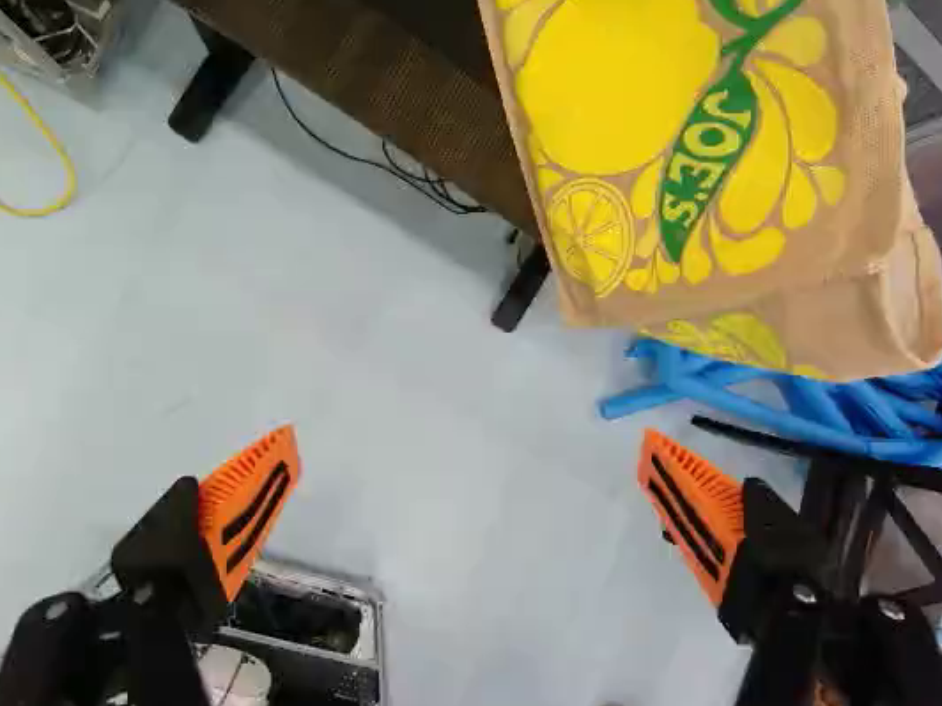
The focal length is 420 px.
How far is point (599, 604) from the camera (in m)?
1.240
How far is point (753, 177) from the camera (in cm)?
30.7
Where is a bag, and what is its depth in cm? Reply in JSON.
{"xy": [648, 103], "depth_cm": 36.3}
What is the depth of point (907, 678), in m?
0.083
